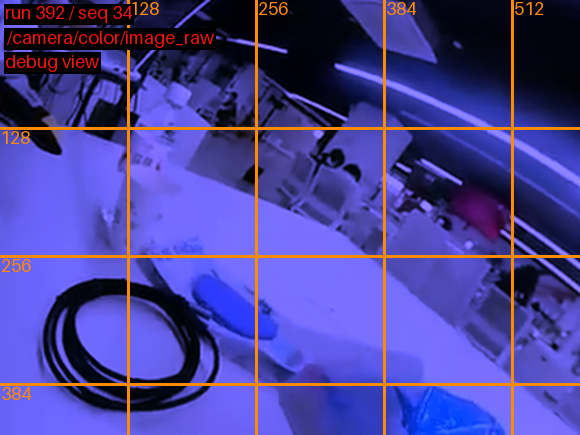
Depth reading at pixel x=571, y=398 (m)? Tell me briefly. 1.54 m or so.
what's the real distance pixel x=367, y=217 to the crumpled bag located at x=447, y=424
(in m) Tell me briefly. It's about 3.59 m.
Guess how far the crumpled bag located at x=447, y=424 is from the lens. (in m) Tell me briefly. It's roughly 0.11 m from the lens.
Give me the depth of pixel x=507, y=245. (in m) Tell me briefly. The depth is 4.47 m.
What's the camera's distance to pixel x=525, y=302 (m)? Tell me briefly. Estimated at 2.14 m.
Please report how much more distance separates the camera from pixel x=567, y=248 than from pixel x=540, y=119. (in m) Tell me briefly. It's 1.14 m farther away.
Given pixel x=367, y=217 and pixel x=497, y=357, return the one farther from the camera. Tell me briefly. It would be pixel x=367, y=217.
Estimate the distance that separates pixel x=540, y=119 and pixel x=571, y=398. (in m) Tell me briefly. It's about 2.80 m.
